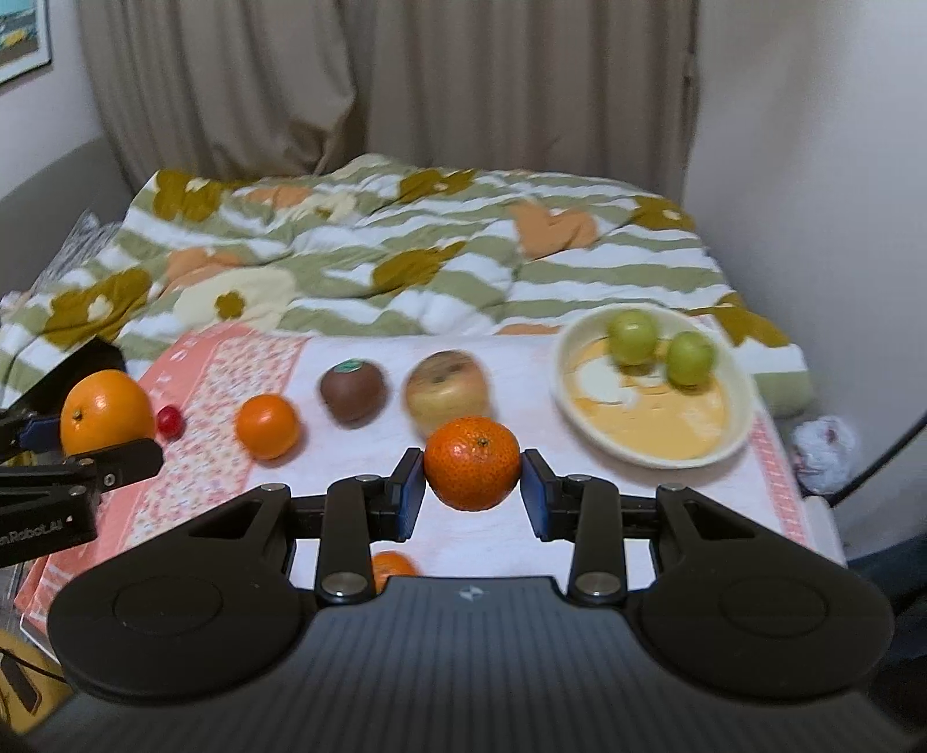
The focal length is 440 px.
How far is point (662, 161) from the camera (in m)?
1.30
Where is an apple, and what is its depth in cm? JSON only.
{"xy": [446, 389], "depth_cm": 32.5}
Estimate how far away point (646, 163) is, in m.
1.36
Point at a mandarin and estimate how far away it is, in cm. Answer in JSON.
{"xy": [472, 463], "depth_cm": 12.8}
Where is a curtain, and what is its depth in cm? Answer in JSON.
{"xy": [376, 81], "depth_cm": 116.8}
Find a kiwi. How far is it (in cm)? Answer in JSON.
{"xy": [353, 391], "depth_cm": 35.7}
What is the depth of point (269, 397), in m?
0.34
